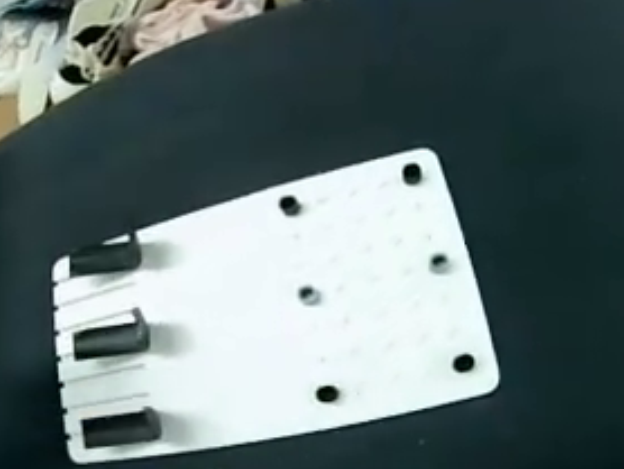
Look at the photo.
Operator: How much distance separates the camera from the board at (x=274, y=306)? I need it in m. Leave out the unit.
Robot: 0.290
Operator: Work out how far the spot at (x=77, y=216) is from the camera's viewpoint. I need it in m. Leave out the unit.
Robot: 0.364
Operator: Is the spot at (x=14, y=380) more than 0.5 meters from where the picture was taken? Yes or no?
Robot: No
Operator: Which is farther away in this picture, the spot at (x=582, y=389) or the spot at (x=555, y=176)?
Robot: spot at (x=555, y=176)
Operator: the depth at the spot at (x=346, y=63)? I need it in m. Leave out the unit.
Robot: 0.350
